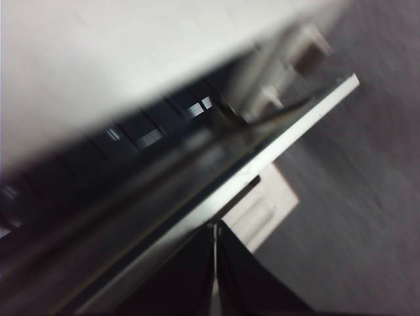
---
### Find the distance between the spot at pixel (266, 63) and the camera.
22.2 centimeters

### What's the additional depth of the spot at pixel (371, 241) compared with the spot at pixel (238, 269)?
26.4 centimeters

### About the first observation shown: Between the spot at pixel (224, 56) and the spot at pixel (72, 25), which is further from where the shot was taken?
the spot at pixel (224, 56)

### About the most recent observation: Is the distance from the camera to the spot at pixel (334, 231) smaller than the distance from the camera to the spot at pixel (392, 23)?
yes

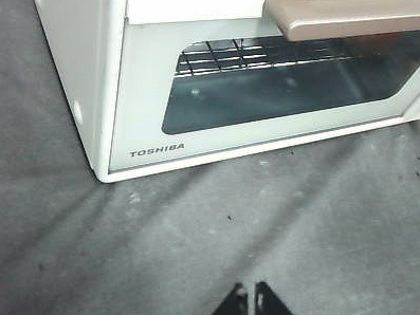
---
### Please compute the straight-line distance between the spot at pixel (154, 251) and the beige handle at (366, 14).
22.3 centimeters

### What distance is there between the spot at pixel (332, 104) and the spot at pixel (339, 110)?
1.1 centimeters

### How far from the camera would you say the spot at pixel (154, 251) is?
36.7 centimeters

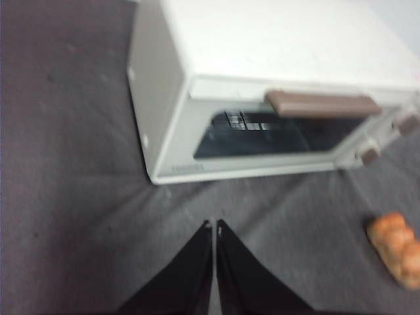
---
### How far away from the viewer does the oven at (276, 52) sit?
28.8 centimeters

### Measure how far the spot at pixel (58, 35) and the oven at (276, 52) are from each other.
41.0 centimeters

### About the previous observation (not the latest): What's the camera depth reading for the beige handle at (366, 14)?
26.7 centimeters

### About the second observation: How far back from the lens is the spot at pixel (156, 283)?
35.2 centimeters

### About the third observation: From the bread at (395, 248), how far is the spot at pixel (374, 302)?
7.9 centimeters

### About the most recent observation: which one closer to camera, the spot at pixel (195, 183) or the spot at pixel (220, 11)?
the spot at pixel (220, 11)

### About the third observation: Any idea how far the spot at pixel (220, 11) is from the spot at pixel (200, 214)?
24.3 centimeters

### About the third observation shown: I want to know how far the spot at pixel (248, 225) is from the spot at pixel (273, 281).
33.8 centimeters

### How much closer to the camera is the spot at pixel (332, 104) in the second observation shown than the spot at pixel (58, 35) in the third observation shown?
9.6 centimeters

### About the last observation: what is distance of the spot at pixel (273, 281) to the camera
7.6 centimeters

